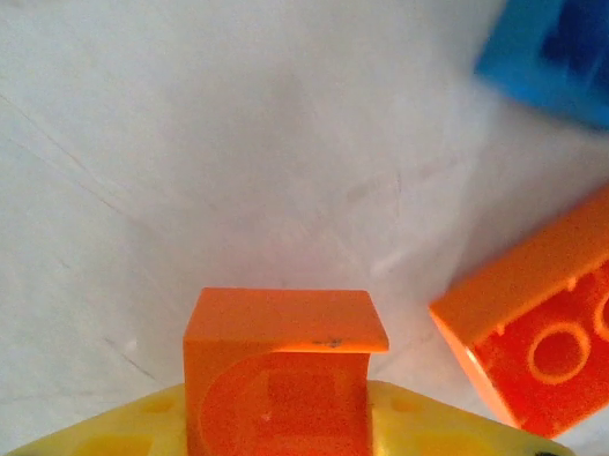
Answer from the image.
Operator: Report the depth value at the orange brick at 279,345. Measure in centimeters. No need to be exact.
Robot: 7
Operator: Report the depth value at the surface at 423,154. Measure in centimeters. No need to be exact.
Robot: 10
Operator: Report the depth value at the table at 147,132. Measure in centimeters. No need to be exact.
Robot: 9
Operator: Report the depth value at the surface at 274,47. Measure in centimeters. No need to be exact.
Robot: 9
